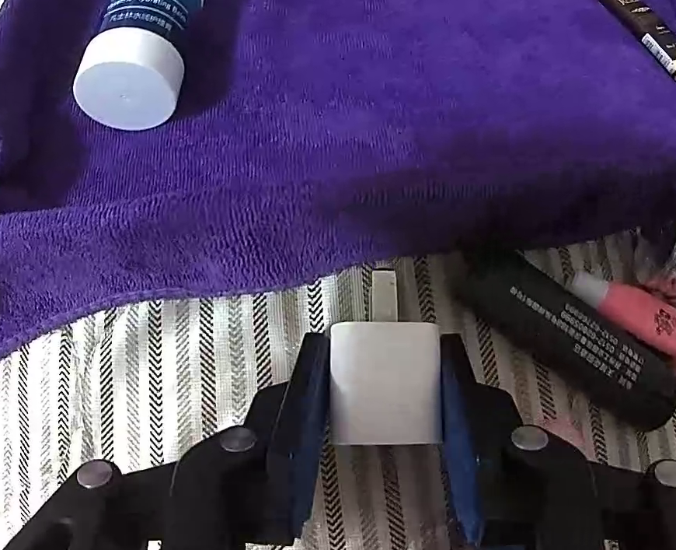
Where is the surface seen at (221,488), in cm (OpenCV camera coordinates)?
(-1.9, 3.5, 7.1)

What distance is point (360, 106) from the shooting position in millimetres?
154

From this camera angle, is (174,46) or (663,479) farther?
(174,46)

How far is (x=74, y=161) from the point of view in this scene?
5.68 inches

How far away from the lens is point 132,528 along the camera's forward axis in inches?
2.79

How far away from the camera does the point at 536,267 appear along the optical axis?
13.1 cm

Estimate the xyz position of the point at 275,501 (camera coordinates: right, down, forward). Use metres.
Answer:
(-0.011, 0.038, 0.073)

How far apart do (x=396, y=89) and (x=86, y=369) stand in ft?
0.451

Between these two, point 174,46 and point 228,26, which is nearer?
point 174,46

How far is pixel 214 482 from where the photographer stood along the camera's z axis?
72 millimetres

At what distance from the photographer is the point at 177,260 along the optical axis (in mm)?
117

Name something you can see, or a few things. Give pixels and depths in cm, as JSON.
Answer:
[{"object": "black-and-gold tube", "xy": [637, 22], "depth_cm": 16.8}, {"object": "black marker", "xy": [575, 349], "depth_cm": 12.1}, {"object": "white cube-shaped plug", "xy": [385, 392], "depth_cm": 10.5}, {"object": "purple towel", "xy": [388, 124], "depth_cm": 15.1}, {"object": "white-and-blue bottle", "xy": [144, 30], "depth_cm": 12.5}]

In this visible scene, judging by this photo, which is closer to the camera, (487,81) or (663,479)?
(663,479)

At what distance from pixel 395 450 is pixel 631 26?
0.210m

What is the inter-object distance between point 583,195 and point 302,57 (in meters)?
0.109

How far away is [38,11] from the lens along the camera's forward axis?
5.71 inches

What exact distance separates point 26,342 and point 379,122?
0.137 m

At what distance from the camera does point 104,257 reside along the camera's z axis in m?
0.112
